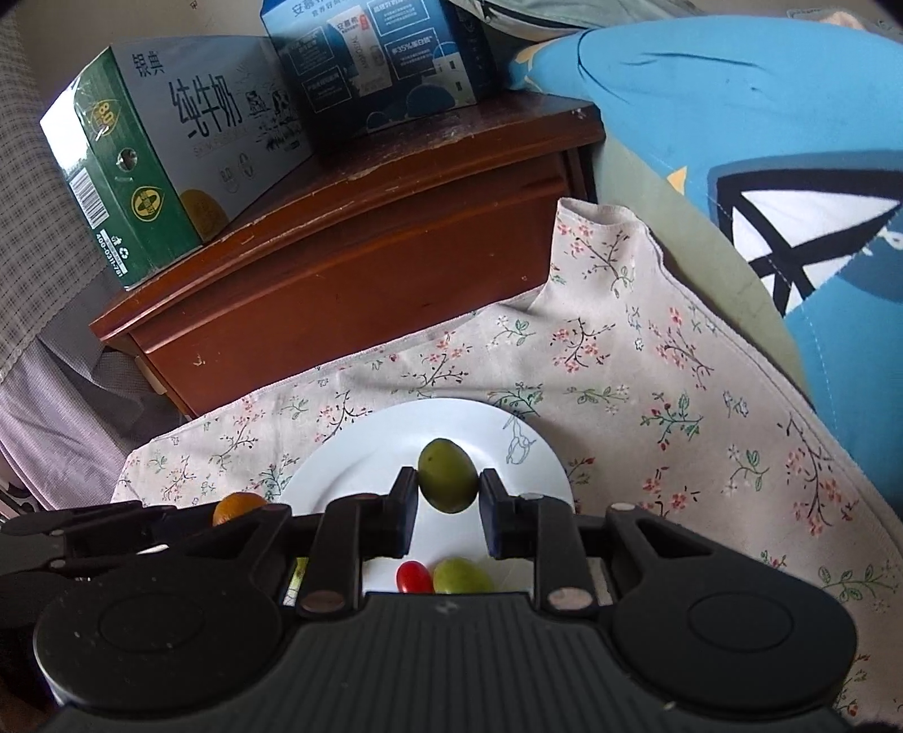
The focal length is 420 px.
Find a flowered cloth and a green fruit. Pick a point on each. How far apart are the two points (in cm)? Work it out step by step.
Flowered cloth: pixel (653, 405), depth ≈ 24.9 cm
Green fruit: pixel (446, 474), depth ≈ 13.7 cm
Difference across the image ≈ 13.5 cm
Depth difference = 24.9 − 13.7 = 11.2 cm
Distance = √(difference across the image² + depth difference²) = √(13.5² + 11.2²) = 17.5 cm
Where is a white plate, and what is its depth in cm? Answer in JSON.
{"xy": [365, 456], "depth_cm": 29.9}
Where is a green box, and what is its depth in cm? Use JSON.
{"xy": [167, 136], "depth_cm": 23.5}
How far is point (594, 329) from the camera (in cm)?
31.8
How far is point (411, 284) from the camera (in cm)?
34.4
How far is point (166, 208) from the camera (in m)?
0.255
